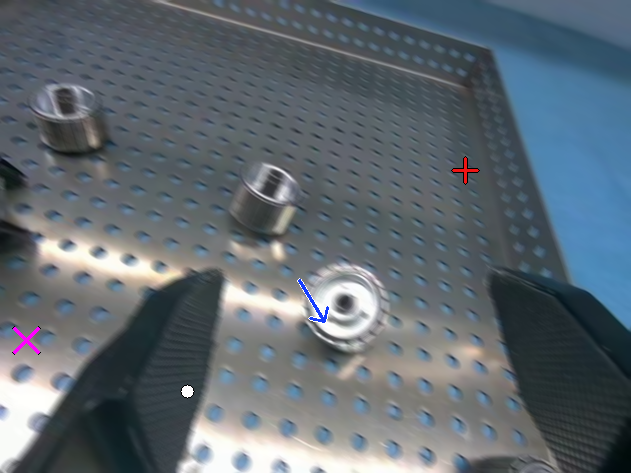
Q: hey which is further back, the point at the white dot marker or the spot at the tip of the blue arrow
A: The spot at the tip of the blue arrow
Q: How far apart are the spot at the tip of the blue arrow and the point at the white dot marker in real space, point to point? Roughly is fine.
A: Approximately 13 cm
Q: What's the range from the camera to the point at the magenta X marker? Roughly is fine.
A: Approximately 17 cm
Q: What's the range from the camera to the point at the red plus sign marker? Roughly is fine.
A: Approximately 32 cm
